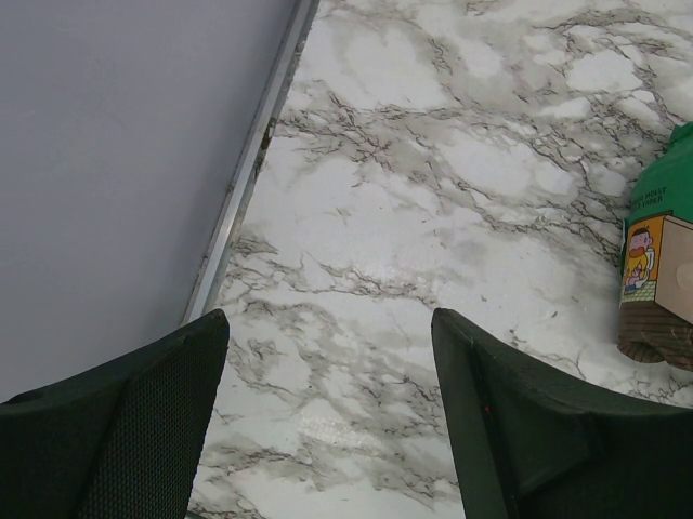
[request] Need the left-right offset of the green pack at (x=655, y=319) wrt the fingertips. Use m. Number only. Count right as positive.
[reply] 0.198
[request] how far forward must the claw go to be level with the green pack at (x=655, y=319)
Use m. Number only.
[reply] 0.059
